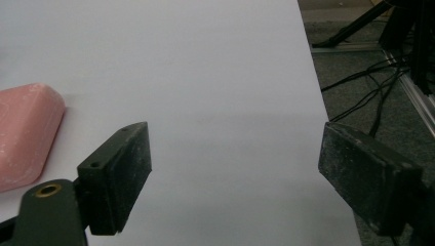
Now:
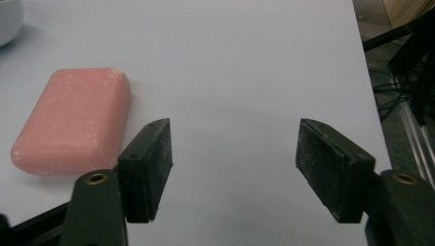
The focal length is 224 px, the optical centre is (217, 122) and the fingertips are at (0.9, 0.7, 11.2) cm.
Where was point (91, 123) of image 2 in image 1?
[2, 136]
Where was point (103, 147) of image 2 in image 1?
[12, 156]
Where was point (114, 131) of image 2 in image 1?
[34, 141]
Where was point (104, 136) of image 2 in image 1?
[13, 146]
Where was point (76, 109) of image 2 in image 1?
out of view
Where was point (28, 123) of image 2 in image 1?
out of view
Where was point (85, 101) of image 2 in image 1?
[0, 117]
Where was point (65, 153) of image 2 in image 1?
out of view
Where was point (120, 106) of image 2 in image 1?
[44, 117]
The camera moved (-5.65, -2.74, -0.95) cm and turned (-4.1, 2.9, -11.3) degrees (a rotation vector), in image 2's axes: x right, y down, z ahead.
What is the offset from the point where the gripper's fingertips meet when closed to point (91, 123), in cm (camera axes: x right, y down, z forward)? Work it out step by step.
Match in image 1: (2, 136)
Lens distortion: small
With the camera's turn undone = (2, 136) rotated by (4.1, -2.9, 11.3) degrees = (-19, 74)
Shift in x = -19 - 91 = -110 px
Pixels from centre = -19 - 217 = -236 px
Depth = (focal length × move right - pixels from centre × move ahead) / shift = (224 × (-5.65) - (-236) × (-0.95)) / (-110) = (-1265.6 - 224.2) / (-110) = -1489.8 / (-110) = 13.5 cm
Right of the camera = (x - centre x) × depth / focal length = (91 - 217) × 13.5 / 224 = -7.6 cm
Down from the camera = (y - centre y) × depth / focal length = (123 - 122) × 13.5 / 224 = 0.1 cm
From the fingertips = (right, down, depth) - fingertips = (-7.6, 0.1, 13.5) - (0.9, 0.7, 11.2) = (-8.5, -0.6, 2.3) cm
Would closing now pinch that exact spot? no
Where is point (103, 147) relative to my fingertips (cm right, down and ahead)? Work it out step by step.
Match in image 1: (12, 156)
Lens distortion: small
With the camera's turn undone = (12, 156) rotated by (4.1, -2.9, 11.3) degrees = (-11, 97)
Shift in x = -11 - 103 = -114 px
Pixels from centre = -11 - 217 = -228 px
Depth = (focal length × move right - pixels from centre × move ahead) / shift = (224 × (-5.65) - (-228) × (-0.95)) / (-114) = (-1265.6 - 216.6) / (-114) = -1482.2 / (-114) = 13.0 cm
Right of the camera = (x - centre x) × depth / focal length = (103 - 217) × 13.0 / 224 = -6.6 cm
Down from the camera = (y - centre y) × depth / focal length = (147 - 122) × 13.0 / 224 = 1.5 cm
From the fingertips = (right, down, depth) - fingertips = (-6.6, 1.5, 13.0) - (0.9, 0.7, 11.2) = (-7.5, 0.8, 1.8) cm
Would closing now pinch that exact spot? no
